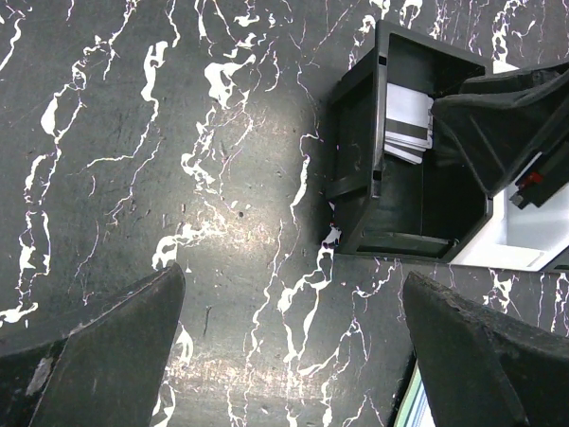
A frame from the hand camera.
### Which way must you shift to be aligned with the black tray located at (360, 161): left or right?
right

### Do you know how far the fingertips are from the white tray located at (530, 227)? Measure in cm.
33.7 centimeters

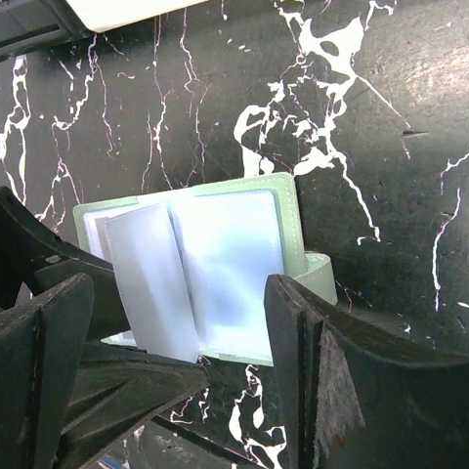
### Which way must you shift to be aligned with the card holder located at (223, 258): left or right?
right

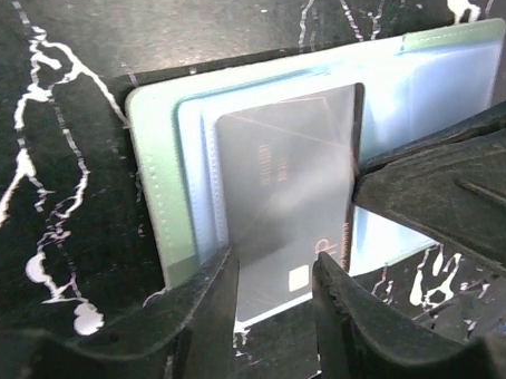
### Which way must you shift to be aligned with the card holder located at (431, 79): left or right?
right

